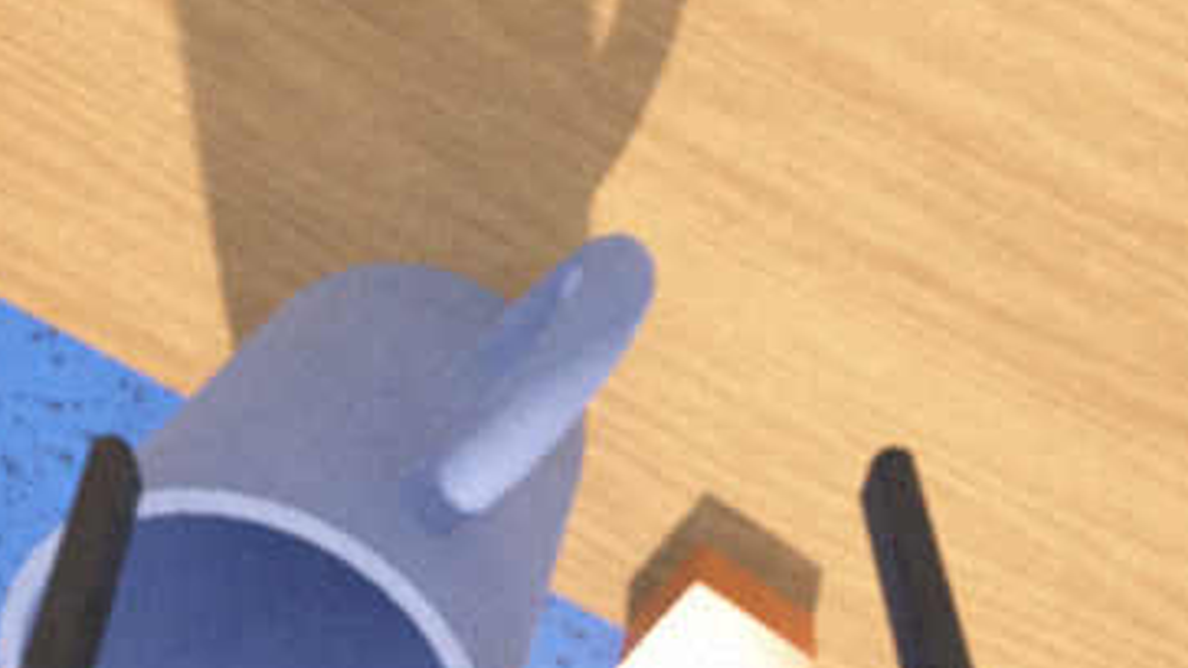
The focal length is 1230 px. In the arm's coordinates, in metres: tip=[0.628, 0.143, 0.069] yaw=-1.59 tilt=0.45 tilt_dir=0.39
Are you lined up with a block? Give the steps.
Block: at (718, 646)
Spot straight below the gripper: (510, 442)
Offset right in the image ~ 0.027 m
Offset up in the image ~ -0.067 m
Image right, in the arm's axes = (cos(yaw), sin(yaw)) = (cos(-1.59), sin(-1.59)) = (-0.019, -1.000)
Image up, in the arm's axes = (-sin(yaw), cos(yaw)) = (1.000, -0.019)
Move = offset right * image right + offset up * image up = 0.027 * (-0.019, -1.000) + (-0.067) * (1.000, -0.019) = (-0.068, -0.026) m
Target = tip + move = (0.628, 0.143) + (-0.068, -0.026) = (0.560, 0.117) m
Length of the move = sqrt((-0.068)**2 + (-0.026)**2) = 0.073 m
Lined up (within 0.02 m)? 0.073 >= 0.02, so no
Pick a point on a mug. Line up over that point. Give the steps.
Mug: at (286, 653)
Spot straight below the gripper: (510, 442)
Offset right in the image ~ -0.046 m
Offset up in the image ~ -0.065 m
Image right, in the arm's axes = (cos(yaw), sin(yaw)) = (cos(-1.59), sin(-1.59)) = (-0.019, -1.000)
Image up, in the arm's axes = (-sin(yaw), cos(yaw)) = (1.000, -0.019)
Move = offset right * image right + offset up * image up = -0.046 * (-0.019, -1.000) + (-0.065) * (1.000, -0.019) = (-0.064, 0.047) m
Target = tip + move = (0.628, 0.143) + (-0.064, 0.047) = (0.564, 0.190) m
Length of the move = sqrt((-0.064)**2 + 0.047**2) = 0.079 m
Lined up before the move (within 0.02 m)? 0.079 >= 0.02, so no
